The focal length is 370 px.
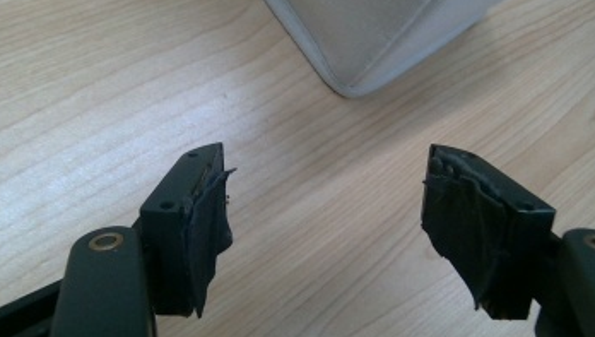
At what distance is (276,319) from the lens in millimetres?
135

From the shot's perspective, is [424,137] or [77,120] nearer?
[77,120]

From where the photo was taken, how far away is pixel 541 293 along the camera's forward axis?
0.074 metres

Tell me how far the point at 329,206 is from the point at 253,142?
0.128 feet

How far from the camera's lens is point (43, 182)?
12.4cm

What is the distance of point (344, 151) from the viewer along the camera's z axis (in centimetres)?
15.6

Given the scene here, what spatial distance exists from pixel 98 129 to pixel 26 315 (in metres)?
0.084

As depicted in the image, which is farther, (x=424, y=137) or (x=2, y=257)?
(x=424, y=137)

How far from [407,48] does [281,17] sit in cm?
5.9

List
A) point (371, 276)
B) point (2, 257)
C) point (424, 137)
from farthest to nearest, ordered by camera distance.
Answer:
1. point (424, 137)
2. point (371, 276)
3. point (2, 257)

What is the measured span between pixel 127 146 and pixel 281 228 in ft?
0.211

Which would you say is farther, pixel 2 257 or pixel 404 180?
pixel 404 180

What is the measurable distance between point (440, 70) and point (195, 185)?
0.467 ft

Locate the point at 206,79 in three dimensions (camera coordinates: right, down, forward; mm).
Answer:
(-36, -35, 147)

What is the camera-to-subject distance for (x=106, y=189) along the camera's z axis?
0.129 metres

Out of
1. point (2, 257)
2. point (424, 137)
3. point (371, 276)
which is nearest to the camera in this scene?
point (2, 257)

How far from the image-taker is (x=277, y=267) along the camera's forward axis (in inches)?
5.47

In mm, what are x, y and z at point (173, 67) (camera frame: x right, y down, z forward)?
(-49, -40, 144)

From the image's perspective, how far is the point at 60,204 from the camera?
12.4 cm

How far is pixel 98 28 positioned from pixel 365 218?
0.128 meters

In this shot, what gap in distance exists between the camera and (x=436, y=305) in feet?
0.500

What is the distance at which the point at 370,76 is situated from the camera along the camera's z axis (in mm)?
139

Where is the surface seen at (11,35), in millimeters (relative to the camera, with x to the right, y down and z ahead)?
(-104, -48, 131)
